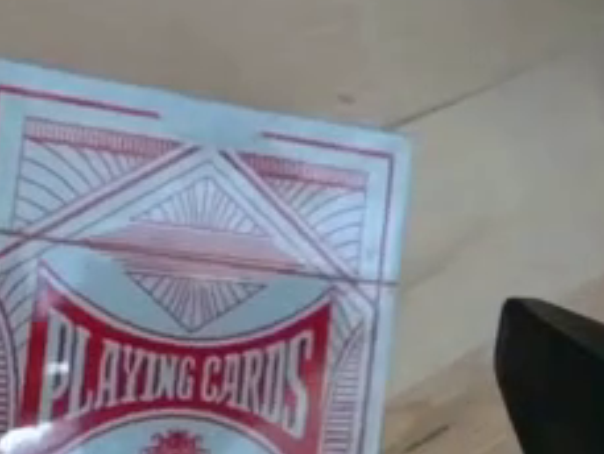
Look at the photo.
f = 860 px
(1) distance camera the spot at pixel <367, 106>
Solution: 15.2 centimeters.
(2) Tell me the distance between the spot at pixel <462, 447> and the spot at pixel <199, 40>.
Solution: 8.8 centimeters.
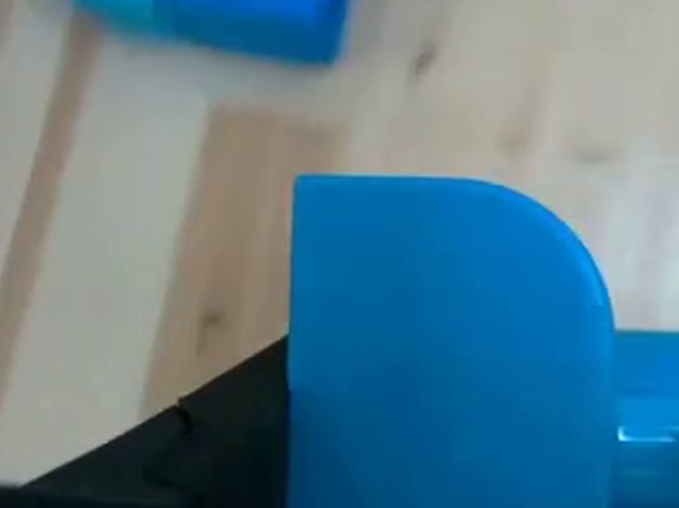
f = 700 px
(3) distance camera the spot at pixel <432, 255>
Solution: 7.9 centimeters.
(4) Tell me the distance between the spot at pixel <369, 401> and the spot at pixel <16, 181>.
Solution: 16.1 centimeters.
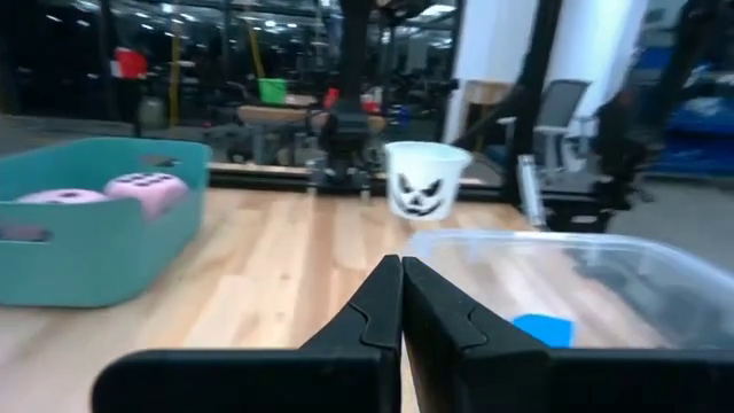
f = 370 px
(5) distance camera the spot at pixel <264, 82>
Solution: 223.1 centimeters.
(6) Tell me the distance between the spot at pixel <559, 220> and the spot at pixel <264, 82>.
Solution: 193.7 centimeters.
